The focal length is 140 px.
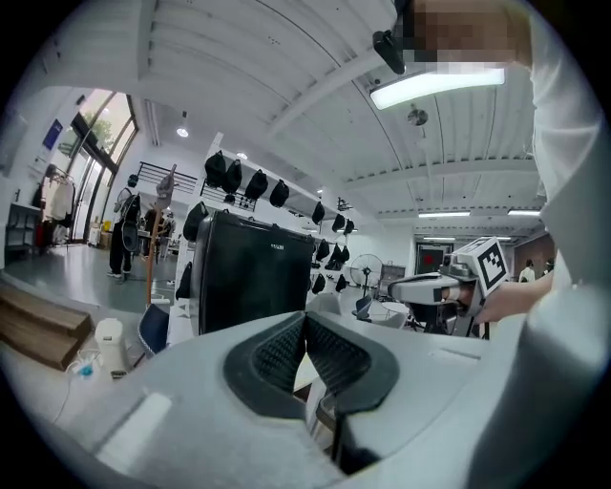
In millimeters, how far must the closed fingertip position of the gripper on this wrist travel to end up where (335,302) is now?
1525

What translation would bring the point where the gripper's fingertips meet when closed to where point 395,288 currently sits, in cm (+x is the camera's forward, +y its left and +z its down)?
(8.4, -13.4, 2.0)

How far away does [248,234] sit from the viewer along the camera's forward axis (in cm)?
40.5

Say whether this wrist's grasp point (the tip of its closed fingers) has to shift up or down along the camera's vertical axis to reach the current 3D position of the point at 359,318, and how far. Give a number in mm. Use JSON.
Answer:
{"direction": "down", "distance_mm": 758}

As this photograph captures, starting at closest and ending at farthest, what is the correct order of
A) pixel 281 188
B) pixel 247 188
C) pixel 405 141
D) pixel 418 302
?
pixel 418 302 < pixel 247 188 < pixel 281 188 < pixel 405 141

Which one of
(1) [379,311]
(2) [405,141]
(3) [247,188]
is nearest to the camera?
(3) [247,188]

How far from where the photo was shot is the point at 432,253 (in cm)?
469.8

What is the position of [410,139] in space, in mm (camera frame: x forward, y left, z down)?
(1462, -1468, -1398)

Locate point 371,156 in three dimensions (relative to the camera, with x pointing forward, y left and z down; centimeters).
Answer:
(202.8, -112.4, -139.9)

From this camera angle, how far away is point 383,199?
10.978 ft

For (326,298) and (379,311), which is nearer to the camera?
(326,298)

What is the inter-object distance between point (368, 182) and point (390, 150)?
844mm

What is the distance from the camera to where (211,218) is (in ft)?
1.157

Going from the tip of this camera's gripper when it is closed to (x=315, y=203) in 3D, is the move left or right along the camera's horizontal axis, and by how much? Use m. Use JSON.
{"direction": "right", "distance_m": 0.146}

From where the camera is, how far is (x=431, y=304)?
0.524 feet

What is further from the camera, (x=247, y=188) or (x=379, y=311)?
(x=379, y=311)

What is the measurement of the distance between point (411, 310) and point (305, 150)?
2595 mm

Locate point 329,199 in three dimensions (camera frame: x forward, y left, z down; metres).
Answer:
(2.622, -0.500, -0.797)

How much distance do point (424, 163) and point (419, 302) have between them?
281.4 centimetres

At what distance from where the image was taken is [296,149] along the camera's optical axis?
2.089 m

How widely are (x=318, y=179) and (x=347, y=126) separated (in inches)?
41.85

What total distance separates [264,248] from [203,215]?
68.1 cm

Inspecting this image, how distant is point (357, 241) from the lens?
212.58 inches

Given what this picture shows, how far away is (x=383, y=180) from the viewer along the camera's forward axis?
7.731ft

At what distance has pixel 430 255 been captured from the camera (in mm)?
4755

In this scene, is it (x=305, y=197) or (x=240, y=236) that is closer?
(x=240, y=236)

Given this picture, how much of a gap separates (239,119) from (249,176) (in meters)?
1.083
